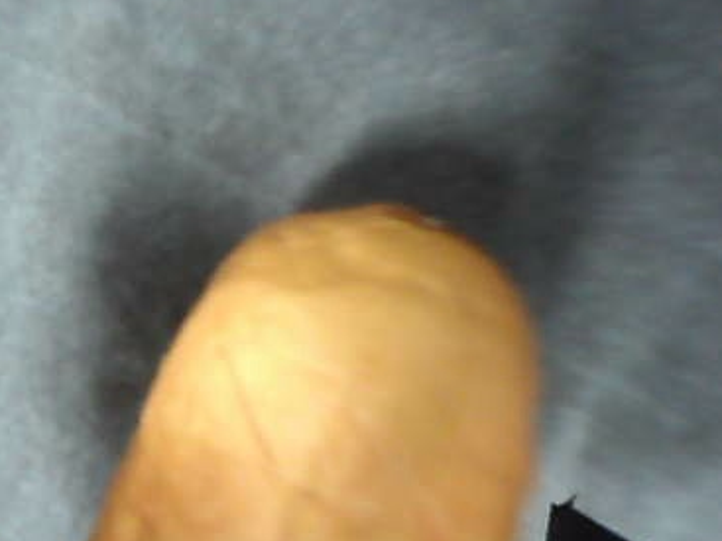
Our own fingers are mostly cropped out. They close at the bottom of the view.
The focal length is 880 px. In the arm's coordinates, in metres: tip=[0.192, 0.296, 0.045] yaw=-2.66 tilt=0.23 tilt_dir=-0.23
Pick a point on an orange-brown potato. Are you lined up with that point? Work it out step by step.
Orange-brown potato: at (305, 528)
Going straight down, the gripper lands at: (268, 538)
Error right in the picture ≈ 0.008 m
Error up in the picture ≈ 0.013 m
Picture right, in the arm's axes = (cos(yaw), sin(yaw)) = (cos(-2.66), sin(-2.66)) = (-0.886, -0.463)
Picture up, in the arm's axes = (-sin(yaw), cos(yaw)) = (0.463, -0.886)
Move = error right × picture right + error up × picture up = 0.008 × (-0.886, -0.463) + 0.013 × (0.463, -0.886) = (-0.001, -0.015) m
Target = tip + move = (0.192, 0.296) + (-0.001, -0.015) = (0.191, 0.281) m
Distance to move = √((-0.001)² + (-0.015)²) = 0.015 m
Lined up (within 0.02 m)? 0.015 < 0.02, so yes
